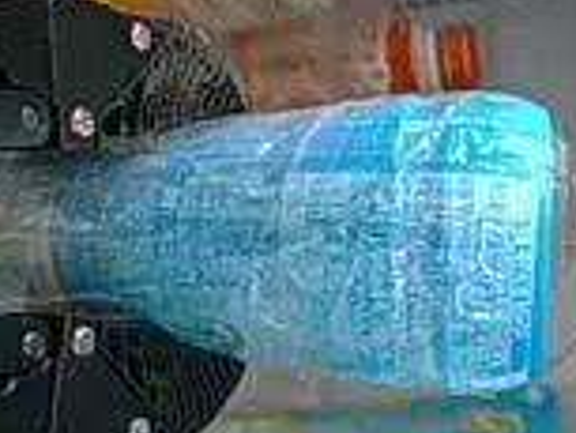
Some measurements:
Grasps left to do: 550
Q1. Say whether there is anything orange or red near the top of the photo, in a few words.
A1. Yes, there is.

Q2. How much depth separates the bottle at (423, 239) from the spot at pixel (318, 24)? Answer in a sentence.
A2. The camera's distance to the spot at pixel (318, 24) is greater than its distance to the bottle at (423, 239) by 29.4cm.

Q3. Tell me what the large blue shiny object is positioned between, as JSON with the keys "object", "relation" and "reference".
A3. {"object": "large blue shiny object", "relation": "between", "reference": "black gripper jaws"}

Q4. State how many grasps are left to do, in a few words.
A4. 550 grasps

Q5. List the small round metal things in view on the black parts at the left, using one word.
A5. Screws

